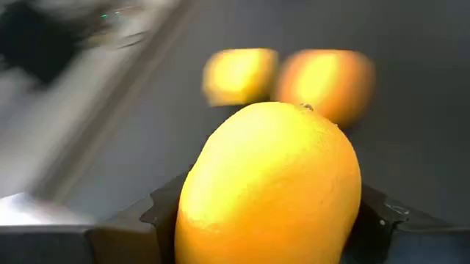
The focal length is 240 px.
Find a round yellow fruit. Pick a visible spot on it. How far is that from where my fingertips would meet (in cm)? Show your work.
Where the fingertips would meet: at (259, 176), depth: about 11.0 cm
Round yellow fruit: at (269, 199), depth: about 6.0 cm
Forward = object depth - fingertip depth = 6.0 - 11.0 = -5.0 cm
Right of the fingertips: about -0.2 cm
Down from the fingertips: about -0.3 cm
Straight-line distance = sqrt(forward^2 + right^2 + down^2) = sqrt((-5.0)^2 + (-0.2)^2 + (-0.3)^2) = 5.0 cm
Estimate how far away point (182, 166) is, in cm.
26.9
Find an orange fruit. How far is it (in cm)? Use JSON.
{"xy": [327, 75], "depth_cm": 20.3}
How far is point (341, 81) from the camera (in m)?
0.206
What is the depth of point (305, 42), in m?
0.292
